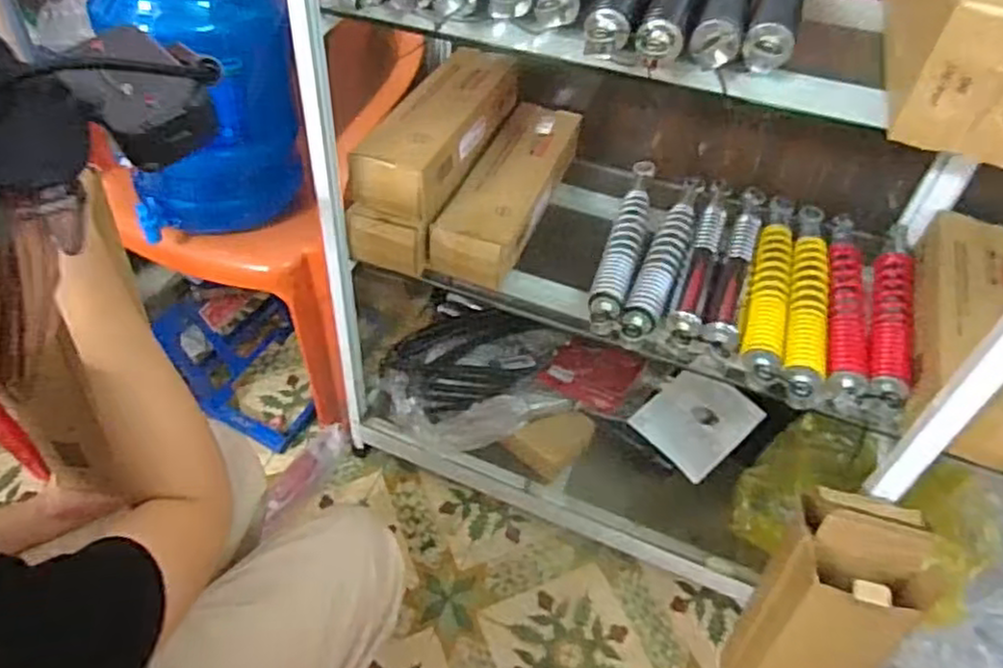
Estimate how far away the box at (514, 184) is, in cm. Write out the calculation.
Edge pixels: (549, 109), (454, 279)
True size ≈ 28.8 cm
Size in pixels = √((549 − 454)² + (279 − 109)²) = 195 px
Focal length ≈ 690 px
Distance from the camera = focal length × true size ÷ size in pixels = 690 × 28.8 ÷ 195 = 101.9 cm
